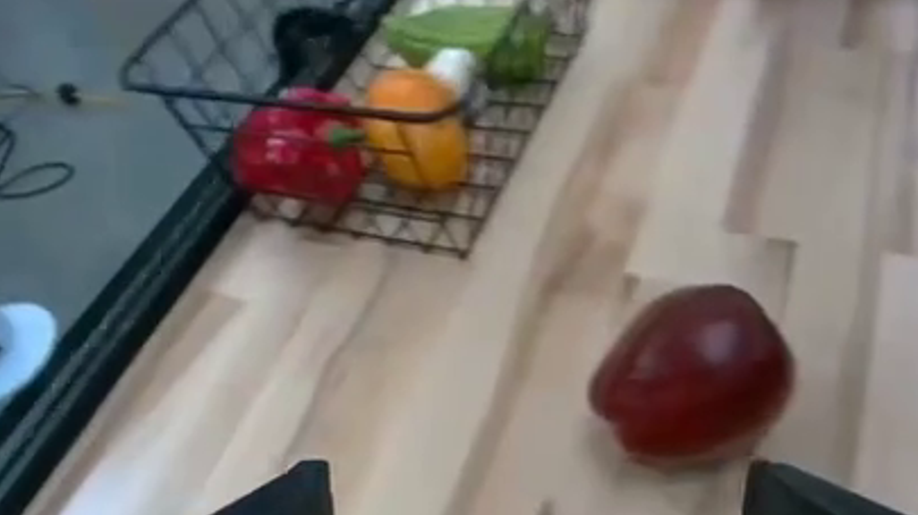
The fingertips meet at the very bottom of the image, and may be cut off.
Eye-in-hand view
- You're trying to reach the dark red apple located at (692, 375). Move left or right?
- Right
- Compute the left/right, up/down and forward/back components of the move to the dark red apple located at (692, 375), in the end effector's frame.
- Right 7.8 cm, down 5.2 cm, forward 18.3 cm
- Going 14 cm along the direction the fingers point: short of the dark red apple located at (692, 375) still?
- Yes
